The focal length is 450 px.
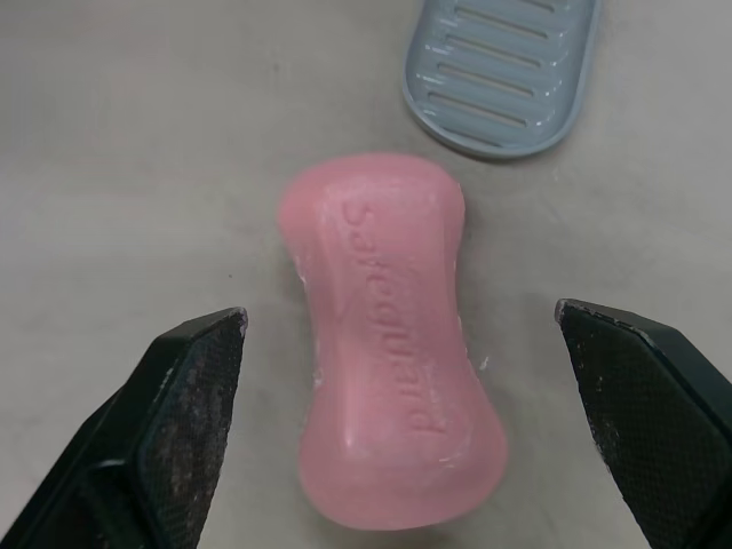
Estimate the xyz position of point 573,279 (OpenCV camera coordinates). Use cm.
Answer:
(5.9, 0.1, 12.8)

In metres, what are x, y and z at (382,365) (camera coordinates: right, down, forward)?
(0.003, 0.019, 0.095)

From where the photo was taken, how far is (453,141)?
13.6cm

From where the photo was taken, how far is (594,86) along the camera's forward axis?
14.5 centimetres

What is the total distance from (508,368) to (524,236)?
3.9 centimetres

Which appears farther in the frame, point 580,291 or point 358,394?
point 580,291

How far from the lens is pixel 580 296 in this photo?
0.126 meters

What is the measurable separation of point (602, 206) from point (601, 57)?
5.4 centimetres

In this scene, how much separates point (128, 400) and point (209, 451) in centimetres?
2.0

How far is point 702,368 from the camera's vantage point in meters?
0.064

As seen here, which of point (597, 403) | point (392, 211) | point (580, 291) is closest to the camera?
point (597, 403)

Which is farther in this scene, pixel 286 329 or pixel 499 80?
pixel 499 80

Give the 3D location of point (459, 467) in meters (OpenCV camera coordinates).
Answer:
(0.019, 0.039, 0.092)

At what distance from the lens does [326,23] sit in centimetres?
14.5

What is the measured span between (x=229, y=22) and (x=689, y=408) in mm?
156

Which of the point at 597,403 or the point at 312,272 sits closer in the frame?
the point at 597,403

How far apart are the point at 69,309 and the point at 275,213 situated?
0.060 m

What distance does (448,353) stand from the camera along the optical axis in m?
0.099

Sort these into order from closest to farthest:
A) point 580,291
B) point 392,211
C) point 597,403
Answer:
point 597,403 < point 392,211 < point 580,291

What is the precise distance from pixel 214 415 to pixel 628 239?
12.3 cm

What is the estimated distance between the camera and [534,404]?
11.5 centimetres

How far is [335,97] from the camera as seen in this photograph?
13.8cm

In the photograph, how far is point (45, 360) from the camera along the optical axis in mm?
113
